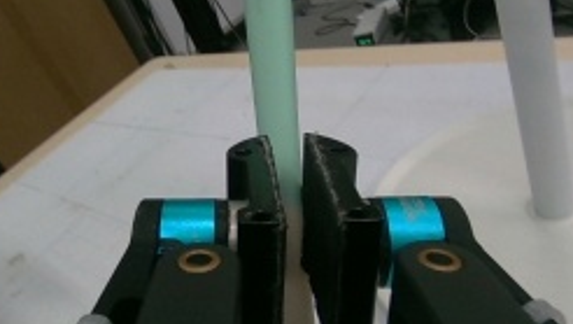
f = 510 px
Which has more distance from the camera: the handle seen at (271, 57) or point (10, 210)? point (10, 210)
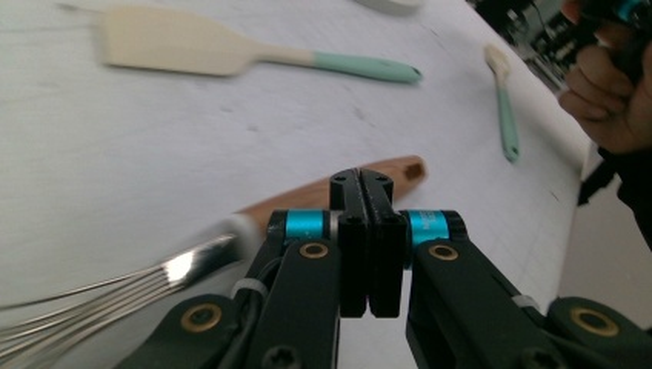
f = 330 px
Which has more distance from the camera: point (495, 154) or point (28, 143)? point (495, 154)
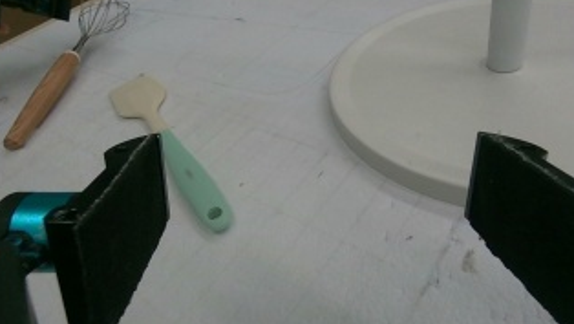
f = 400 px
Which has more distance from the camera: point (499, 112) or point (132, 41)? point (132, 41)
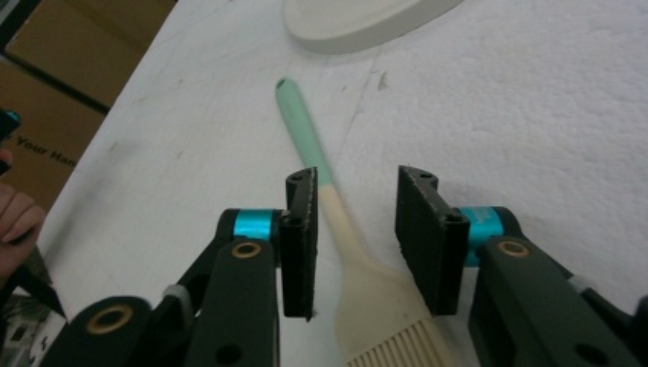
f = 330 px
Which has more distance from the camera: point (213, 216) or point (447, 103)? point (213, 216)
